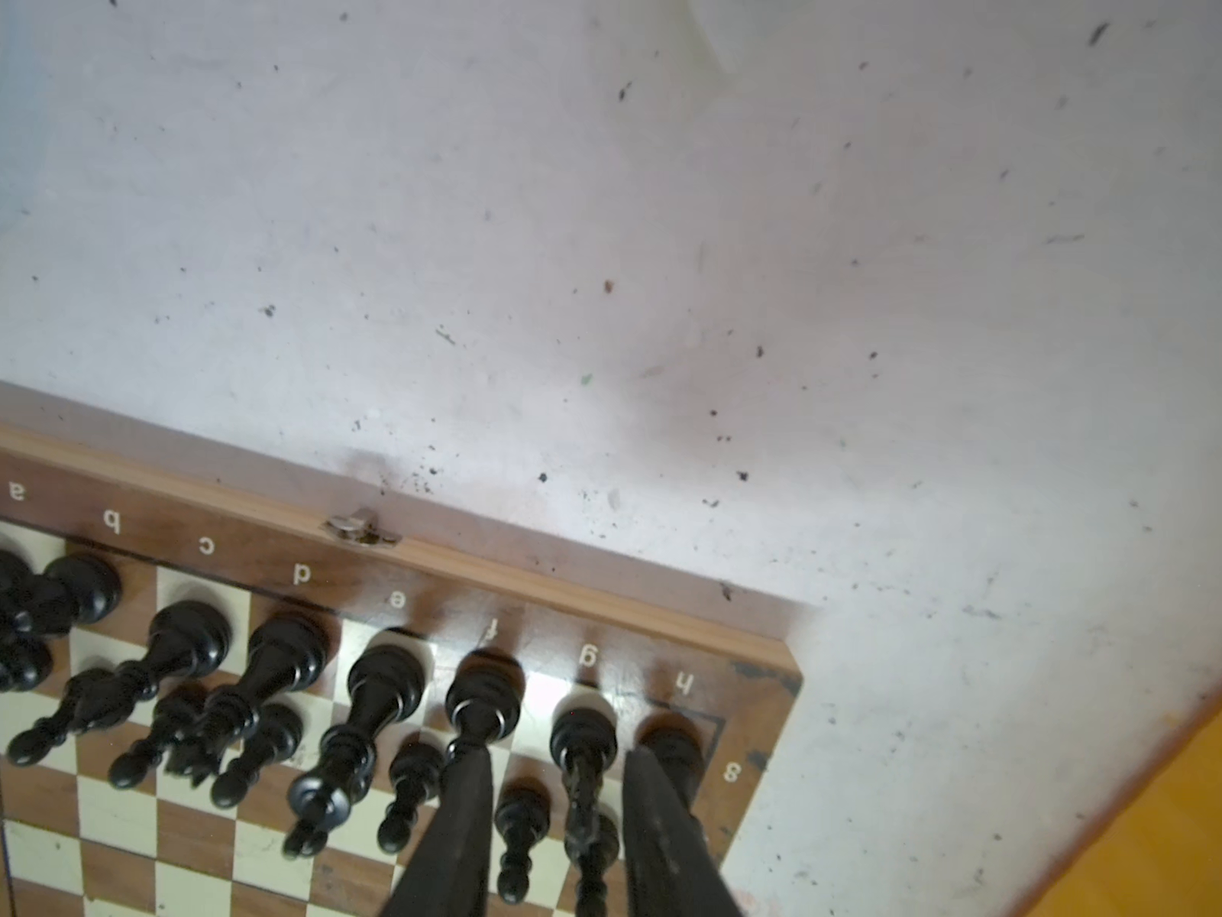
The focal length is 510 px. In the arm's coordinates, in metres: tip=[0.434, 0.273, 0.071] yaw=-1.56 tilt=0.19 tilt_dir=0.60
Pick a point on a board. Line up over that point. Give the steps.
Board: at (631, 635)
Going straight down, the gripper lands at: (568, 644)
Error right in the picture ~ 0.016 m
Error up in the picture ~ 0.003 m
Picture right, in the arm's axes = (cos(yaw), sin(yaw)) = (cos(-1.56), sin(-1.56)) = (0.011, -1.000)
Picture up, in the arm's axes = (-sin(yaw), cos(yaw)) = (1.000, 0.011)
Move = error right * picture right + error up * picture up = 0.016 * (0.011, -1.000) + 0.003 * (1.000, 0.011) = (0.003, -0.016) m
Goal = tip + move = (0.434, 0.273) + (0.003, -0.016) = (0.437, 0.257) m
Length of the move = sqrt(0.003**2 + (-0.016)**2) = 0.016 m
Lined up to begin with (within 0.02 m)? 0.016 < 0.02, so yes
